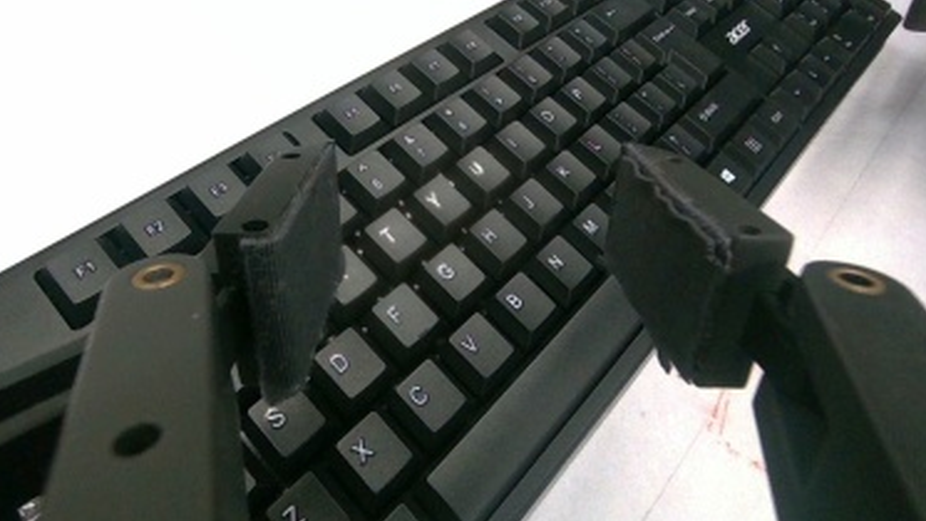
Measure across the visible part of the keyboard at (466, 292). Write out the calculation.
True size ≈ 13.2 cm
Opposite edges: (351, 83), (560, 463)
Size in pixels = √((560 − 351)² + (463 − 83)²) = 434 px
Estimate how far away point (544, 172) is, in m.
0.175
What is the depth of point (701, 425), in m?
0.161
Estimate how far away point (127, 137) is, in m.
0.174
